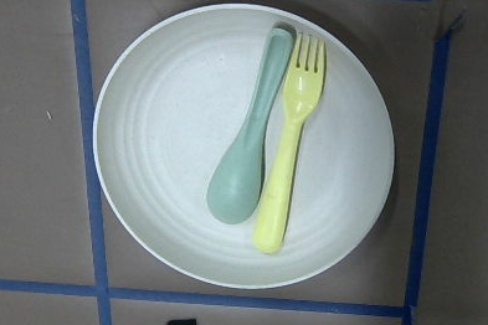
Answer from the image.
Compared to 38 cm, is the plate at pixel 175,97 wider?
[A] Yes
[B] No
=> [B] No
